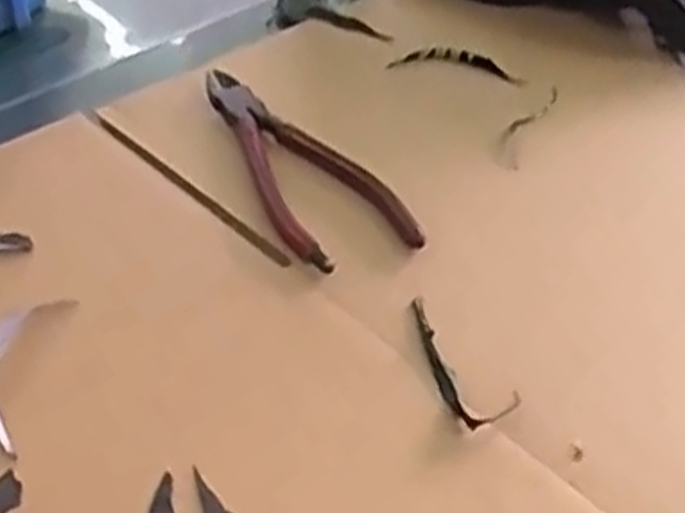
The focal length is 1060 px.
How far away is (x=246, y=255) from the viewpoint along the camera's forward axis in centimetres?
46.1

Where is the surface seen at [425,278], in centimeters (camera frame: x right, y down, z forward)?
(3.6, 1.0, 45.8)

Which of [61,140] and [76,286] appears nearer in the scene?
[76,286]

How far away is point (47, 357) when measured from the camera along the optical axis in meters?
0.406

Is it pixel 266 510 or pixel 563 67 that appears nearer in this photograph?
pixel 266 510

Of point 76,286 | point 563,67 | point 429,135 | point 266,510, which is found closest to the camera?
point 266,510

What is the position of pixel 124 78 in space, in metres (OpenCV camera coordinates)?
(-0.120, -0.098, 0.587)

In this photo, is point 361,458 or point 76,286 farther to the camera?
point 76,286

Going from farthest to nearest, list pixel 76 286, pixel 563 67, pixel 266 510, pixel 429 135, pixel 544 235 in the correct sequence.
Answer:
pixel 563 67, pixel 429 135, pixel 544 235, pixel 76 286, pixel 266 510

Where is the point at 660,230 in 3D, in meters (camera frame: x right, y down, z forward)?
(0.145, -0.012, 0.489)

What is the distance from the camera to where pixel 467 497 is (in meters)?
0.373

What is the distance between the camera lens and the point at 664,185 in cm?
51.5

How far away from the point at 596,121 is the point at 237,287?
0.225 metres

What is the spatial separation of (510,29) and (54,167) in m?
0.282

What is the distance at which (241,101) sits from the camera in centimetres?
53.2

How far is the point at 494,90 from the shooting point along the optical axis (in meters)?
0.572

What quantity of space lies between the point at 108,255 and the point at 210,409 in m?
0.100

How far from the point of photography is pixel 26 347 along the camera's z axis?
409 mm

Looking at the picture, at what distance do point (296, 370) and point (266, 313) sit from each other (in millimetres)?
33

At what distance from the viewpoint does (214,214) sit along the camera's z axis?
1.579 feet

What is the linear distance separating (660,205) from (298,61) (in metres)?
0.203

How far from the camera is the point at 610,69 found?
0.604m

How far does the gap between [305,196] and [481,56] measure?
0.165 meters
